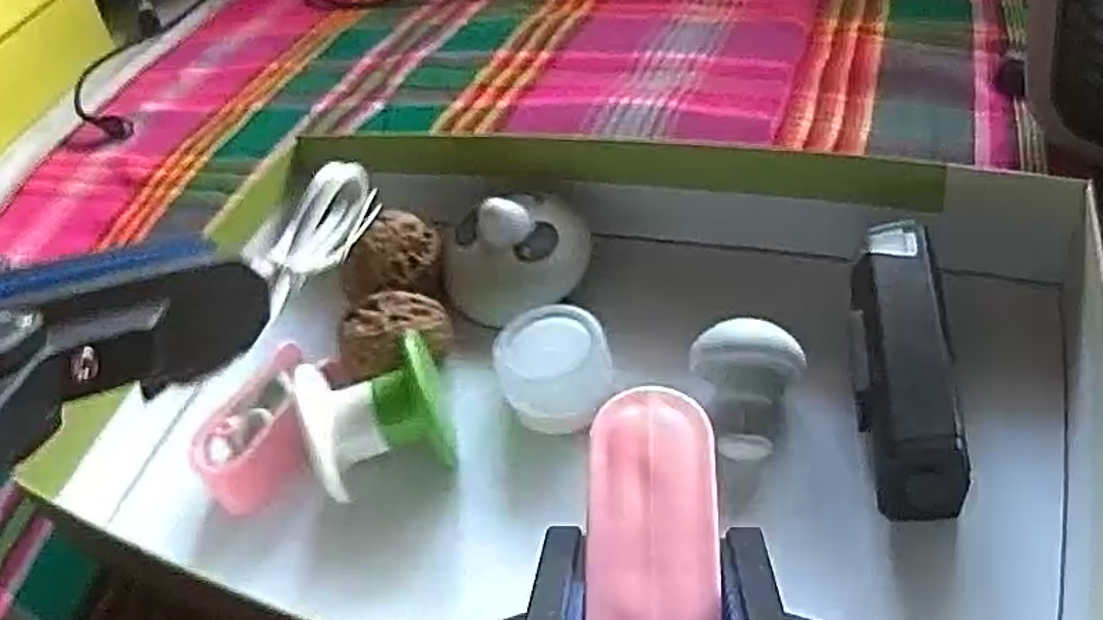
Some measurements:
Prompt: Putting the grey knob and the green-and-white spool in a lunchbox without changing their sideways order in the image, on which side does the green-and-white spool end up: right or left?
Response: left

Prompt: If the photo were rotated a quarter turn counterclockwise, would the pink clip end up nearer the top or bottom?
Response: bottom

Prompt: With x set to the grey knob's center column, would img[:, x:] contain the white round gadget's center?
Response: no

Prompt: Suppose a bug flipped the camera feed horizontally. Would the pink clip then show up to the left or right of the white round gadget?
Response: right

